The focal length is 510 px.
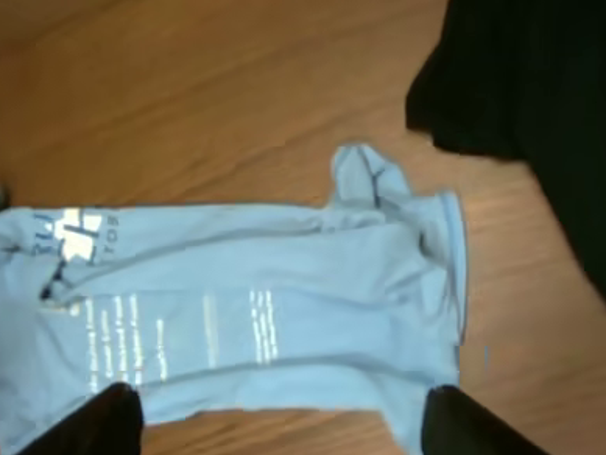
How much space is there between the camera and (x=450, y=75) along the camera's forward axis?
482 mm

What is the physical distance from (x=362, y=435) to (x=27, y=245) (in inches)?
18.36

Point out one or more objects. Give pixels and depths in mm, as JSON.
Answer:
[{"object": "blue shirt", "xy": [239, 321], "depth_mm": 525}]

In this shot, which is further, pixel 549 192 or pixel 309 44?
pixel 309 44

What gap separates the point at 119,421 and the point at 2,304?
65.1cm

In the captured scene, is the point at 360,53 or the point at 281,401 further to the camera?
the point at 360,53

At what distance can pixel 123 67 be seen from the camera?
0.63 meters

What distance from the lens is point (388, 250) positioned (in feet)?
1.60

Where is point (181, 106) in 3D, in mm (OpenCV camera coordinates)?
(-144, -142, 590)

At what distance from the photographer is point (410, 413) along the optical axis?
0.46m

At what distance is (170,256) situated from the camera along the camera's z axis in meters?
0.56

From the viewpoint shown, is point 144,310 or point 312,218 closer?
point 312,218

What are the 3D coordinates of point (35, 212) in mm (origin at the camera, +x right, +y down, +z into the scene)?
(-341, -19, 626)

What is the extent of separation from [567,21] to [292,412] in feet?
1.45

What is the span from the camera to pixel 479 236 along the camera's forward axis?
46.7 centimetres

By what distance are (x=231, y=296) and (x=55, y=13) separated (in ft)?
1.46

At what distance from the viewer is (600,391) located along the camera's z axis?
16.50 inches

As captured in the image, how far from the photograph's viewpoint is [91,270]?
0.59 meters
